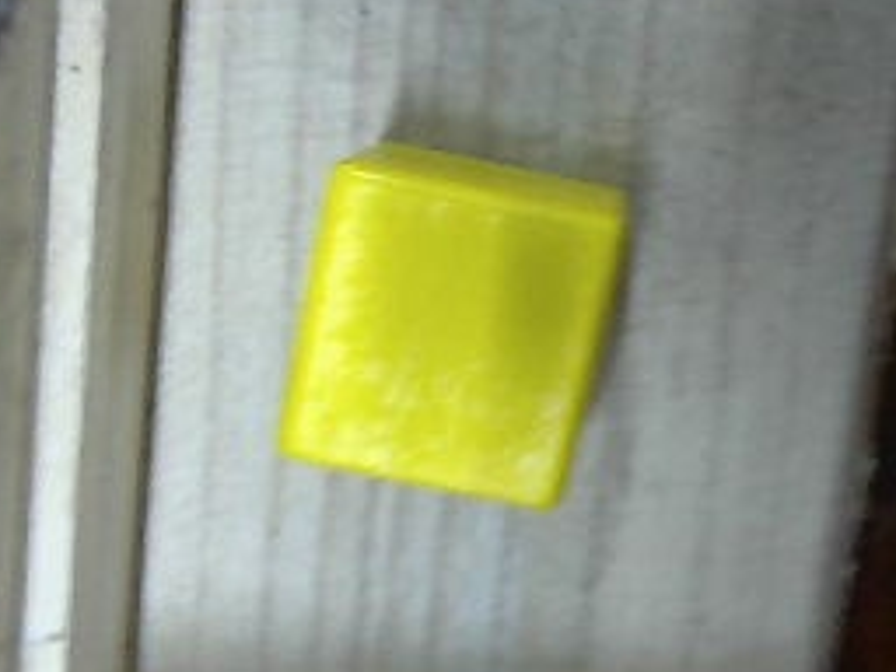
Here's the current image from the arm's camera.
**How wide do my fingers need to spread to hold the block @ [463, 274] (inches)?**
roughly 1.9 in

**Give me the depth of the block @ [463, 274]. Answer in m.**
roughly 0.259 m

